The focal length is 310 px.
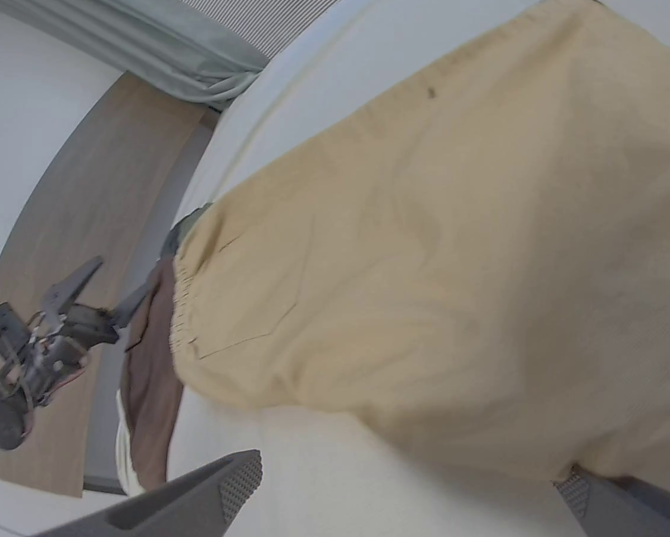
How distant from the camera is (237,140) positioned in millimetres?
711

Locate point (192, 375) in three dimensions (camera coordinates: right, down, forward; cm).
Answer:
(-14.1, 9.9, 28.2)

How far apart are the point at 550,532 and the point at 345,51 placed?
1.882 feet

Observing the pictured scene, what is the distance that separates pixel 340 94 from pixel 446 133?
22.8 cm

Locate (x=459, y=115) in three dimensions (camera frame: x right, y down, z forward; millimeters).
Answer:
(74, -98, 174)

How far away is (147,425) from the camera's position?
419mm

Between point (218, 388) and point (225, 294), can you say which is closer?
point (218, 388)

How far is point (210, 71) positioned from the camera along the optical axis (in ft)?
3.623

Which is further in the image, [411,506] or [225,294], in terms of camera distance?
[225,294]

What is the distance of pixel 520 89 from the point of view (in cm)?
14.6

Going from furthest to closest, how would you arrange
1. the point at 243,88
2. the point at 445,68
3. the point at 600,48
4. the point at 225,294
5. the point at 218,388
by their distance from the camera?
the point at 243,88, the point at 225,294, the point at 218,388, the point at 445,68, the point at 600,48

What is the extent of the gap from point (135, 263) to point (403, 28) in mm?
982

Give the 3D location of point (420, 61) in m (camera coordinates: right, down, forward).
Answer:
(0.071, -0.194, 0.252)

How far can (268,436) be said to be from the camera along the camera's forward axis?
0.697 feet

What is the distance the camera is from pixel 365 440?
146 millimetres

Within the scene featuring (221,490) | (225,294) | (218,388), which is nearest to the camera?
(221,490)

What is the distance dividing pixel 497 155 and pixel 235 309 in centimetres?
23.3

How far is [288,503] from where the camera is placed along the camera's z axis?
17.1 centimetres

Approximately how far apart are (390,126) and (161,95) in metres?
1.330

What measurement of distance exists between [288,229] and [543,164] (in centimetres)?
20.0

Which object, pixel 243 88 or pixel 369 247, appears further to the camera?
pixel 243 88

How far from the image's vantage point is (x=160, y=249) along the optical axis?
3.278 feet

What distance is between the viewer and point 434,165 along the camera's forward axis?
0.176m
